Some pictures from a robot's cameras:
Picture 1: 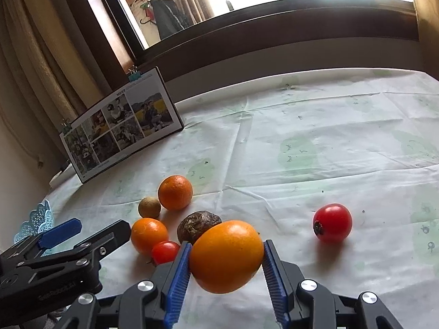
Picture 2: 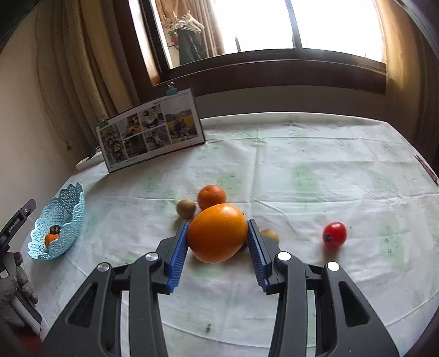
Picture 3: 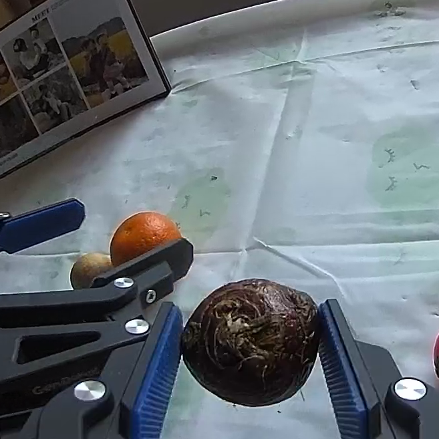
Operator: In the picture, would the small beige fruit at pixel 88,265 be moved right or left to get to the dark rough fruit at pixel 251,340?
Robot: right
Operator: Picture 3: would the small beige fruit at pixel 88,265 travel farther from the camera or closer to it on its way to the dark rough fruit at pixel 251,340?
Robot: closer
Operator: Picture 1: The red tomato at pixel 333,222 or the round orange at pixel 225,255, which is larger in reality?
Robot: round orange
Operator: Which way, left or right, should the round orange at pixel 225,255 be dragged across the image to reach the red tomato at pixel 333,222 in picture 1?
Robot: right
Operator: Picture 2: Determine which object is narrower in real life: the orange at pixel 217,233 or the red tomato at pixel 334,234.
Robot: red tomato
